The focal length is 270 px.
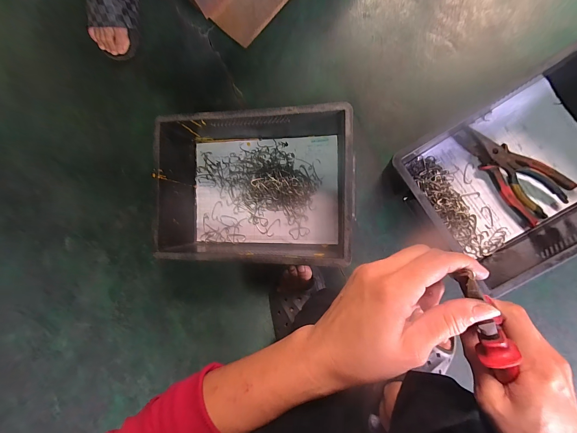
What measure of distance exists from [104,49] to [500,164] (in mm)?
841

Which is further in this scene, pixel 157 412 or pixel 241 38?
pixel 241 38

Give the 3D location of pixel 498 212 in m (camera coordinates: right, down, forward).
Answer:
(0.375, -0.007, 0.479)

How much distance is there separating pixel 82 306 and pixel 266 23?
75.1cm

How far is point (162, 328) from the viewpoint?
590 mm

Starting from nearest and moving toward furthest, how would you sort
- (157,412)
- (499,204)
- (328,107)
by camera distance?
(157,412) < (328,107) < (499,204)

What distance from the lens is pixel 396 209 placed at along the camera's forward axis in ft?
1.667

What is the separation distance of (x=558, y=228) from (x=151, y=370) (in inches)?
32.47

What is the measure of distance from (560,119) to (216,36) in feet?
2.225

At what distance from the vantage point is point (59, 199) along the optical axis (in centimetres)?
64.1

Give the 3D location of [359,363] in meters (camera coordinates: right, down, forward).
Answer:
(0.045, 0.093, 0.170)

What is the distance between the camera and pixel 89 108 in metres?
0.655

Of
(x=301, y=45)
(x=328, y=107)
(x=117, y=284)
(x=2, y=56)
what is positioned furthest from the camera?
(x=2, y=56)

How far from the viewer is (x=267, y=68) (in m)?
0.568

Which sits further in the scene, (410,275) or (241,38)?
(241,38)

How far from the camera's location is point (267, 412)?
19.0 centimetres

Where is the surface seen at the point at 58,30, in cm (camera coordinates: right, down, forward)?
(-55.8, -45.2, 65.2)

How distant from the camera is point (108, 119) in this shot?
638 mm

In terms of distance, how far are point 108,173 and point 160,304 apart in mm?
333

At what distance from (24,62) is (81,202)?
384 mm

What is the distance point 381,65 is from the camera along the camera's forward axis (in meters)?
0.523

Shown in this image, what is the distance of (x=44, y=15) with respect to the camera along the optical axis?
66.4 cm

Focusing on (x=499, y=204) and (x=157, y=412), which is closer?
(x=157, y=412)
